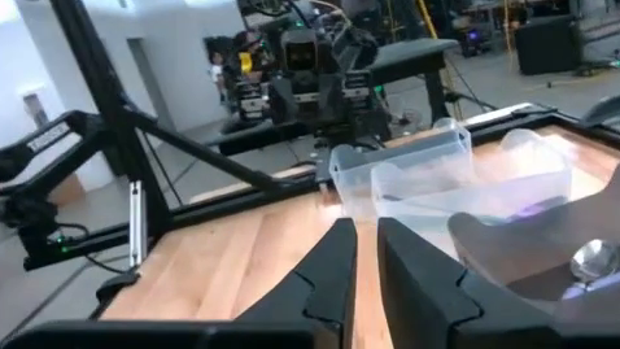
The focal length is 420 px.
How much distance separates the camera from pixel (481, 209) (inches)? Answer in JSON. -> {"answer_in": 16.0}
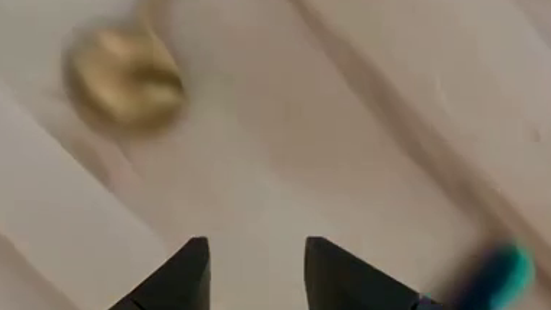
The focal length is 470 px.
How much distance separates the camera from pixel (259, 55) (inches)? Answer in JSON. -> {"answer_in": 6.1}
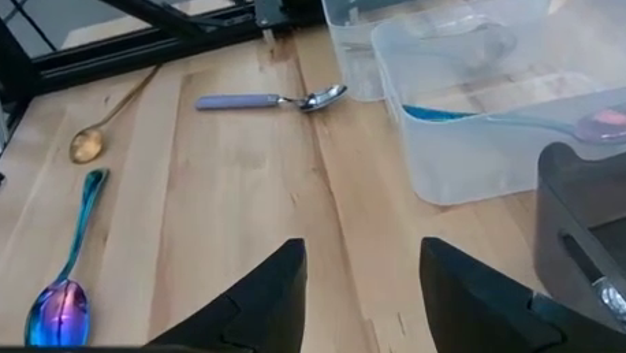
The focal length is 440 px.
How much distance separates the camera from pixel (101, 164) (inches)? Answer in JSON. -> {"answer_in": 16.9}
